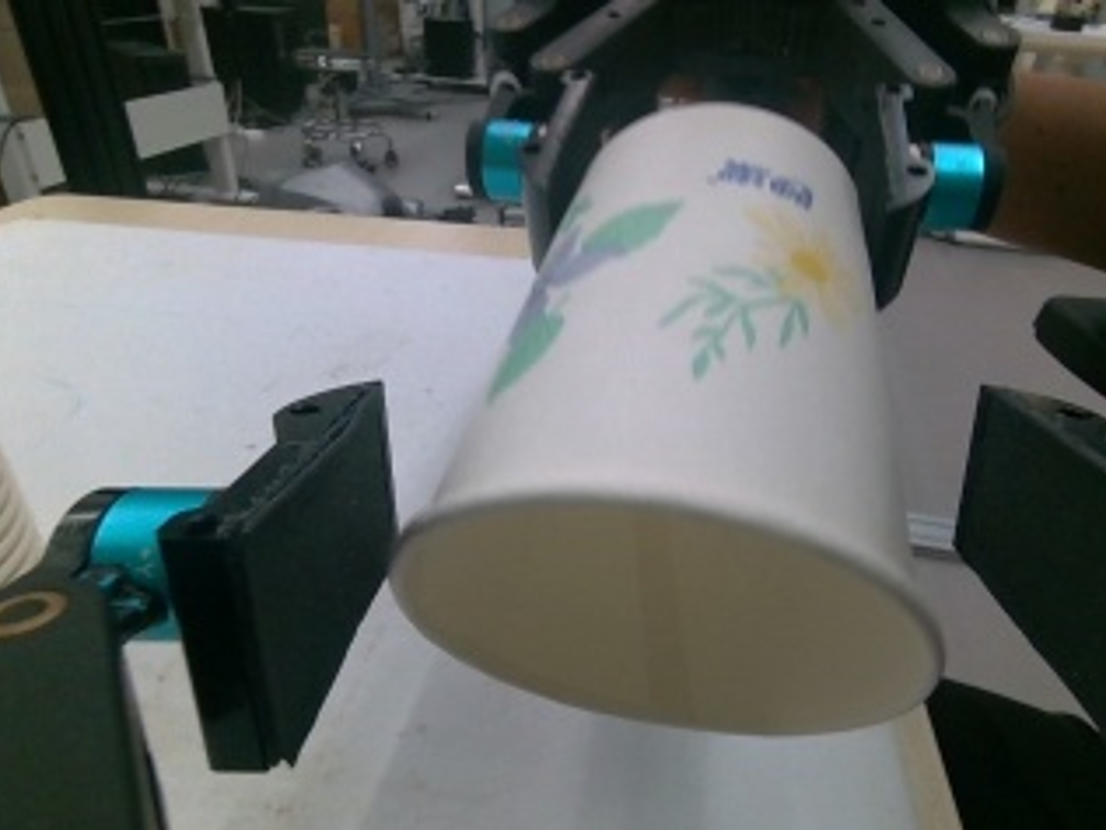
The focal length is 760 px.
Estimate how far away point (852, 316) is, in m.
0.10
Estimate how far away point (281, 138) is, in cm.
324.5
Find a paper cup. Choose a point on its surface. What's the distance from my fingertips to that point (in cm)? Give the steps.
Where the fingertips would meet: at (673, 470), depth ≈ 11.4 cm
Paper cup: at (652, 558), depth ≈ 8.2 cm
Forward = object depth − fingertip depth = 8.2 − 11.4 = -3.2 cm
Right of the fingertips ≈ -0.5 cm
Down from the fingertips ≈ 0.7 cm
Straight-line distance = √(forward² + right² + down²) = √((-3.2)² + (-0.5)² + 0.7²) = 3.3 cm
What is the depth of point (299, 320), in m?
0.39
